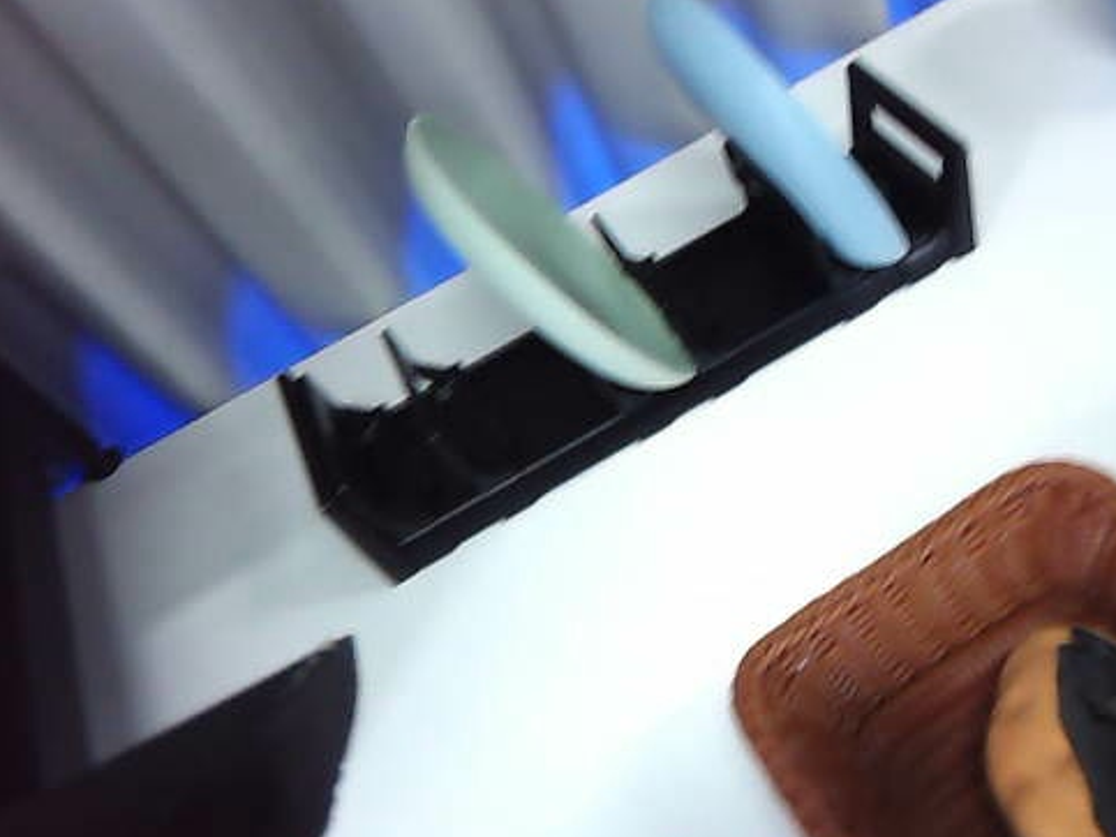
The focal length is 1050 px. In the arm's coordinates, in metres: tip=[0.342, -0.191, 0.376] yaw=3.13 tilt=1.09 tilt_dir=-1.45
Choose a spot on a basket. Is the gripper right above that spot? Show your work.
Basket: pixel (856, 685)
Spot straight below the gripper: below the image
Error right in the image ~ -0.014 m
Error up in the image ~ 0.166 m
Image right, in the arm's axes = (cos(yaw), sin(yaw)) = (cos(3.13), sin(3.13)) = (-1.000, 0.012)
Image up, in the arm's axes = (-sin(yaw), cos(yaw)) = (-0.012, -1.000)
Move = error right * image right + error up * image up = -0.014 * (-1.000, 0.012) + 0.166 * (-0.012, -1.000) = (0.012, -0.166) m
Goal = tip + move = (0.342, -0.191) + (0.012, -0.166) = (0.354, -0.357) m
Length of the move = sqrt(0.012**2 + (-0.166)**2) = 0.166 m
Lined up (within 0.02 m)? 0.166 >= 0.02, so no
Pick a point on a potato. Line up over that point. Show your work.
Potato: pixel (1036, 745)
Spot straight below the gripper: below the image
Error right in the image ~ 0.055 m
Error up in the image ~ 0.110 m
Image right, in the arm's axes = (cos(yaw), sin(yaw)) = (cos(3.13), sin(3.13)) = (-1.000, 0.012)
Image up, in the arm's axes = (-sin(yaw), cos(yaw)) = (-0.012, -1.000)
Move = error right * image right + error up * image up = 0.055 * (-1.000, 0.012) + 0.110 * (-0.012, -1.000) = (-0.056, -0.109) m
Goal = tip + move = (0.342, -0.191) + (-0.056, -0.109) = (0.286, -0.300) m
Length of the move = sqrt((-0.056)**2 + (-0.109)**2) = 0.123 m
Lined up to begin with (within 0.02 m)? 0.123 >= 0.02, so no
